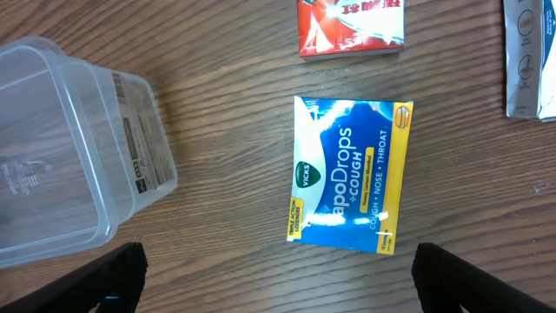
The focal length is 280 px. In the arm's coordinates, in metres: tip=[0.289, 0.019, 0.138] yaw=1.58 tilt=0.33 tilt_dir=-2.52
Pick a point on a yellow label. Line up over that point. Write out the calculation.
Yellow label: pixel (296, 204)
Going straight down, the gripper lands at: (307, 177)
Offset right in the picture ≈ -0.008 m
Offset up in the picture ≈ -0.021 m
Picture right, in the arm's axes = (cos(yaw), sin(yaw)) = (cos(1.58), sin(1.58)) = (-0.009, 1.000)
Picture up, in the arm's axes = (-sin(yaw), cos(yaw)) = (-1.000, -0.009)
Move = offset right × picture right + offset up × picture up = -0.008 × (-0.009, 1.000) + (-0.021) × (-1.000, -0.009) = (0.021, -0.008) m
New position = tip + move = (0.289, 0.019) + (0.021, -0.008) = (0.310, 0.011) m
Length of the move = √(0.021² + (-0.008)²) = 0.022 m
Lined up already (within 0.02 m)? 0.022 ≥ 0.02, so no
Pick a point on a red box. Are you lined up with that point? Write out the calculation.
Red box: pixel (348, 27)
Going straight down, the gripper lands at: (307, 177)
Offset right in the picture ≈ 0.026 m
Offset up in the picture ≈ 0.106 m
Picture right, in the arm's axes = (cos(yaw), sin(yaw)) = (cos(1.58), sin(1.58)) = (-0.009, 1.000)
Picture up, in the arm's axes = (-sin(yaw), cos(yaw)) = (-1.000, -0.009)
Move = offset right × picture right + offset up × picture up = 0.026 × (-0.009, 1.000) + 0.106 × (-1.000, -0.009) = (-0.106, 0.025) m
New position = tip + move = (0.289, 0.019) + (-0.106, 0.025) = (0.183, 0.044) m
Length of the move = √((-0.106)² + 0.025²) = 0.109 m
Lined up (within 0.02 m)? 0.109 ≥ 0.02, so no
